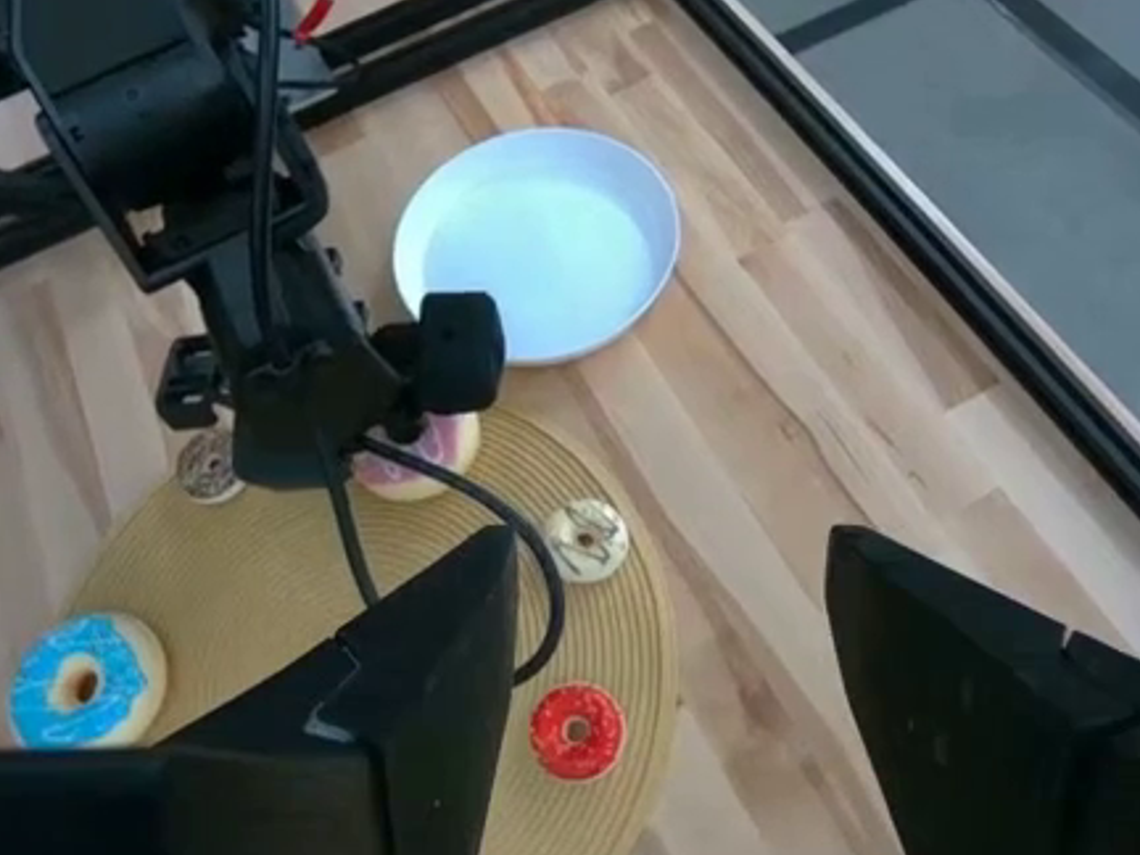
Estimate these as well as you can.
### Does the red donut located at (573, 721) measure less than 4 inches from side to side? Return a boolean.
true

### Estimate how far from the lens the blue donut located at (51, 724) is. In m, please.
0.45 meters

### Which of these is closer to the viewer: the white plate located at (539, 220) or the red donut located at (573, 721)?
the red donut

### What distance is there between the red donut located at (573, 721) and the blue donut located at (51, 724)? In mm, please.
279 millimeters

